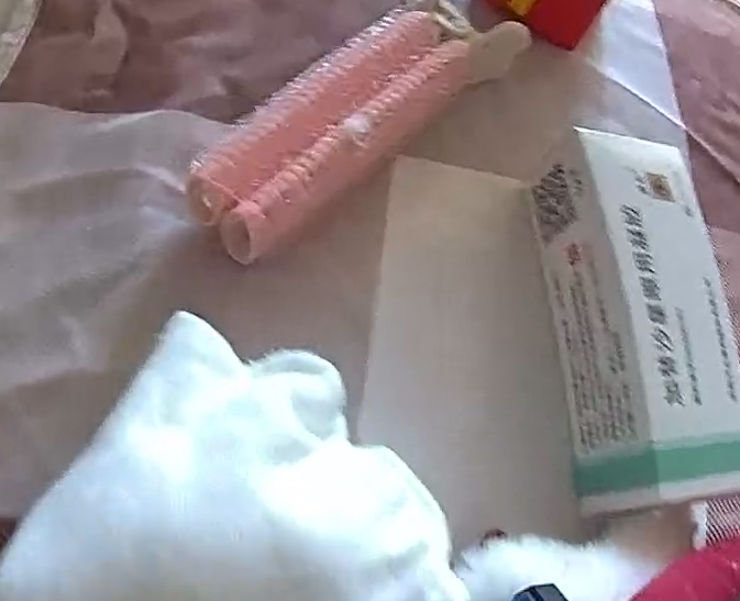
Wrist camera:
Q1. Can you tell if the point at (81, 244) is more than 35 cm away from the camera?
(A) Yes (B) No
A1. (B) No

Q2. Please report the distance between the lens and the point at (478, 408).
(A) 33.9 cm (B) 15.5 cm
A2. (B) 15.5 cm

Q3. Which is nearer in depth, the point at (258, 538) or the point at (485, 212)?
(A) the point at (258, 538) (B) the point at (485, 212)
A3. (A) the point at (258, 538)

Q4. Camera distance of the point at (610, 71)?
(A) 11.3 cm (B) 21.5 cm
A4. (B) 21.5 cm

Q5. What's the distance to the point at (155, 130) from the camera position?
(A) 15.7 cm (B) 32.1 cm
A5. (A) 15.7 cm

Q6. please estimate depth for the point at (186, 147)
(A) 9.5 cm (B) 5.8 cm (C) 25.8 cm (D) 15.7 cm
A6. (D) 15.7 cm

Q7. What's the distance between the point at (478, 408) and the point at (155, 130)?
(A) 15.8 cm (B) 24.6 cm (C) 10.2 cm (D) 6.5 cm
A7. (C) 10.2 cm

